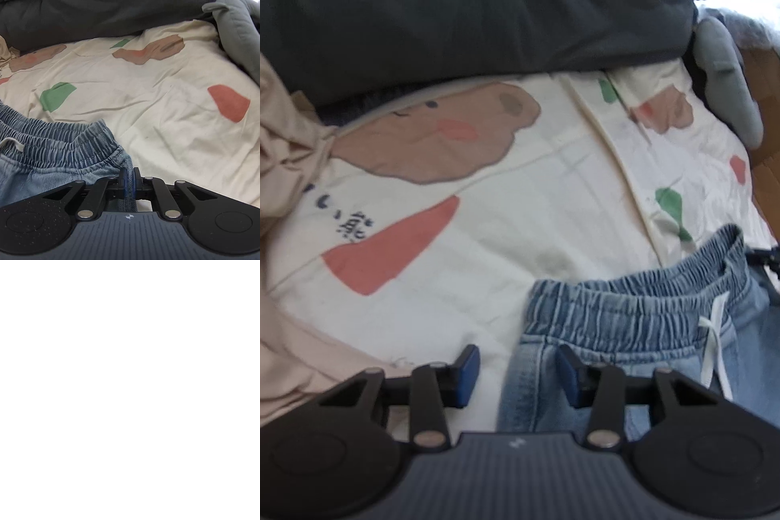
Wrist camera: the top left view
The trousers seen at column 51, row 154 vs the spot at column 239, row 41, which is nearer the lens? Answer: the trousers seen at column 51, row 154
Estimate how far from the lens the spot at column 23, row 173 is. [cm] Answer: 13.8 cm
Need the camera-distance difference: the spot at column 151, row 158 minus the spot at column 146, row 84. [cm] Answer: -5.5 cm
